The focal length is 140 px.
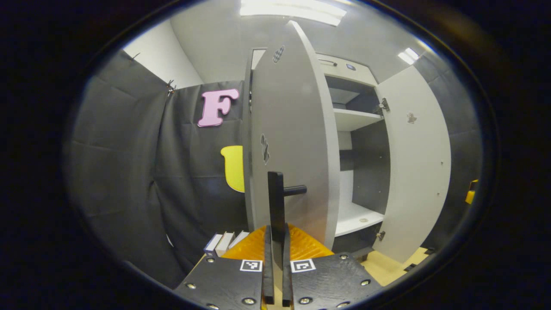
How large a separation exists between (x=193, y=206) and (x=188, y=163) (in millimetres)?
62

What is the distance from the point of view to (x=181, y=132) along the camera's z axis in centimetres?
14.0

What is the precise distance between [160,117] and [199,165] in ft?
0.342

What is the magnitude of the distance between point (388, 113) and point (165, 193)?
0.825 feet

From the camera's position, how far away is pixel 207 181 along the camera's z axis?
0.148 m

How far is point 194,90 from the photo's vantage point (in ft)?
0.470

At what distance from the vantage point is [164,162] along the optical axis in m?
0.136

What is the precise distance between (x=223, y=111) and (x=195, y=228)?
0.183 meters

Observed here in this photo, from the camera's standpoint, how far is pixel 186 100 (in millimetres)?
141

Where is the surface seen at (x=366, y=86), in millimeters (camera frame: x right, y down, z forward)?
(67, -59, 71)

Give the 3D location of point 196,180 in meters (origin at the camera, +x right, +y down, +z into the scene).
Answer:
(-0.094, 0.031, 0.145)

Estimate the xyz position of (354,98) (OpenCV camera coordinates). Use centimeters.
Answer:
(7.3, -6.1, 9.9)

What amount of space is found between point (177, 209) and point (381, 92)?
0.845 feet

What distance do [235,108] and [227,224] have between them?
169 mm

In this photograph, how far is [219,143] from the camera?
15.1 cm

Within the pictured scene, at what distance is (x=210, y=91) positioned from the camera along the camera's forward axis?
14.6 cm

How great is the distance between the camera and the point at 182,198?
0.142m

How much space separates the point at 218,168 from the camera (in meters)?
0.151
